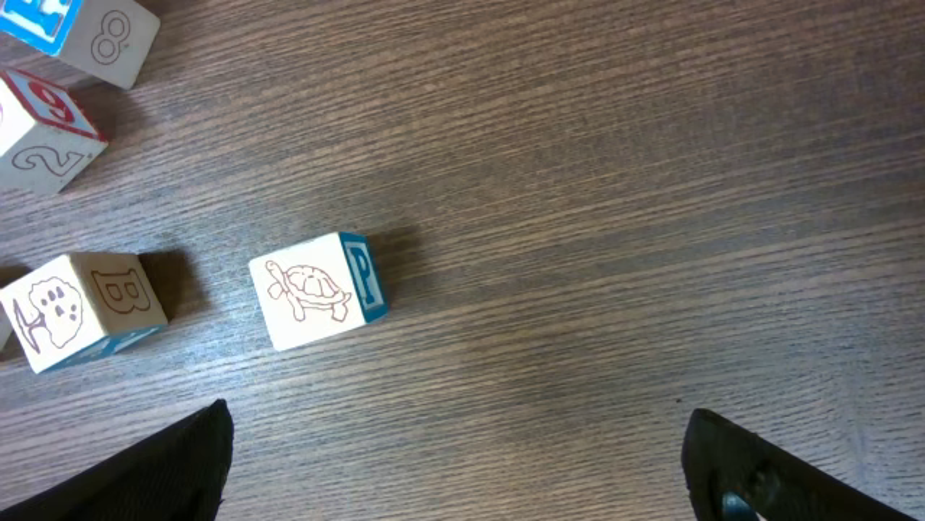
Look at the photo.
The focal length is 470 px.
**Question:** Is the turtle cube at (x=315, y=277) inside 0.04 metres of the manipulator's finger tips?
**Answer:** no

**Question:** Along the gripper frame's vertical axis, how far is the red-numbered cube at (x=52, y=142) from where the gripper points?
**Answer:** 0.041 metres up

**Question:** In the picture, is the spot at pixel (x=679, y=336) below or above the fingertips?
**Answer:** above

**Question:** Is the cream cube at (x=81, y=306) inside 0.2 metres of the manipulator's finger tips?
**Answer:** yes

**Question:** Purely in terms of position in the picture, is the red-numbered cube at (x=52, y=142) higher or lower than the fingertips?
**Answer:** higher

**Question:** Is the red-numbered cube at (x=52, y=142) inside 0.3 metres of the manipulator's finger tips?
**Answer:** yes

